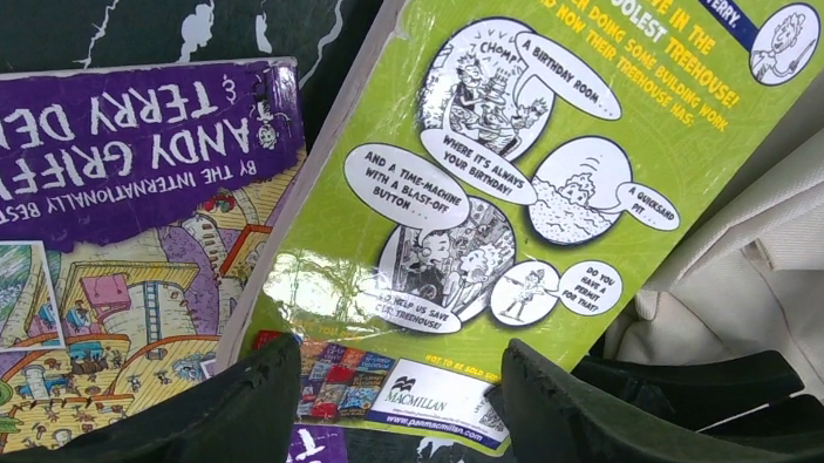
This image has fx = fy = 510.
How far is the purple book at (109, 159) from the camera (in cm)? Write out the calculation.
Actual span ≈ 5.0 cm
Endpoints: (104, 70), (114, 242)
Span in the image = √((114 − 104)² + (242 − 70)²) = 172 px
Distance = focal length × actual span / span in the image = 510 × 5.0 / 172 = 14.8 cm
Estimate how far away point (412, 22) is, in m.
0.124
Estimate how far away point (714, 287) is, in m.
0.211
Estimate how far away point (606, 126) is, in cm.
15.5
